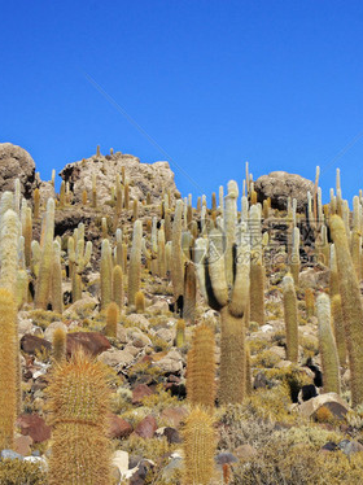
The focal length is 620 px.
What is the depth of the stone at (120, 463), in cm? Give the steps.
Opposite edges: (120, 449), (120, 475)
Physical span ≈ 29.6 cm
Span in pixels = 475 - 449 = 26 px
Depth = focal length · physical span / span in pixels = 620 · 29.6 / 26 = 705.8 cm
